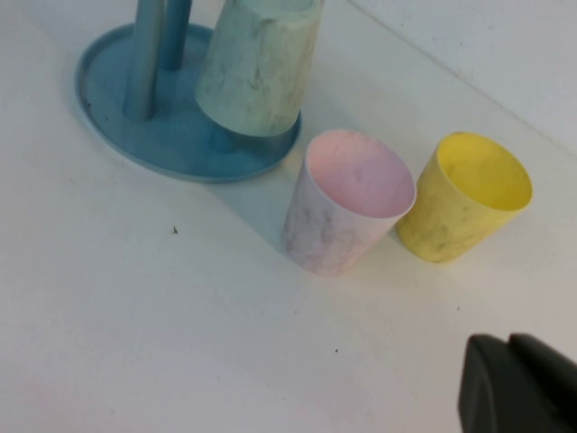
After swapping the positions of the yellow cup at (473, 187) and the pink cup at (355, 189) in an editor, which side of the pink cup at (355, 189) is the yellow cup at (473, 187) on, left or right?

Left

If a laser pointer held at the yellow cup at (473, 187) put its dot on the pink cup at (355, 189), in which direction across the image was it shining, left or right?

Left

